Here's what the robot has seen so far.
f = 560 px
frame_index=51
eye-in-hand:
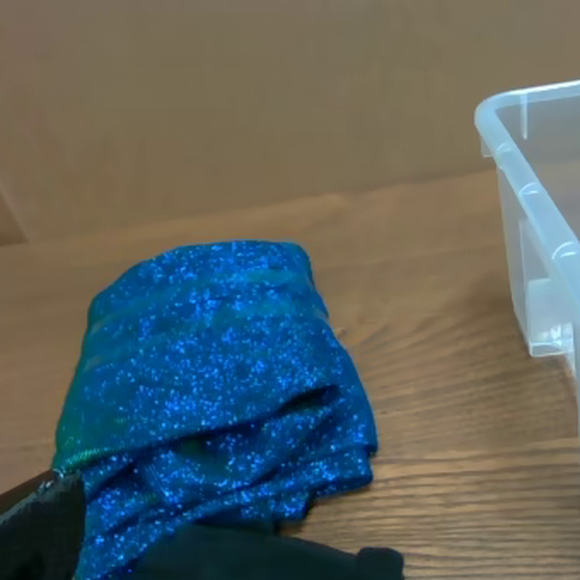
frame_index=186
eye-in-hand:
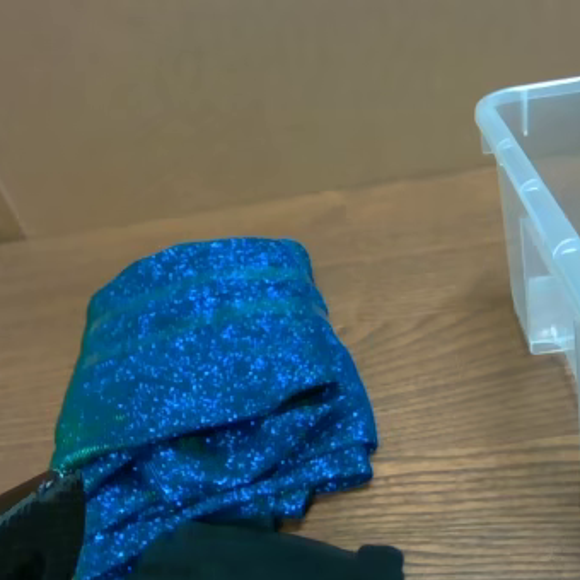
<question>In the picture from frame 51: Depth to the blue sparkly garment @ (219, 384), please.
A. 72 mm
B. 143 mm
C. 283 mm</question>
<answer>C</answer>
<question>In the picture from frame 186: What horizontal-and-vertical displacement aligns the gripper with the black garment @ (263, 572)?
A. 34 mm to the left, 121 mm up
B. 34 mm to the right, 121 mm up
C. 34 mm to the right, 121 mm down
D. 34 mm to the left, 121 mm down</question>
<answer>D</answer>
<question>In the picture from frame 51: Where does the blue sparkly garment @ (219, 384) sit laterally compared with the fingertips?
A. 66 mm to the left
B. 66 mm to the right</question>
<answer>A</answer>
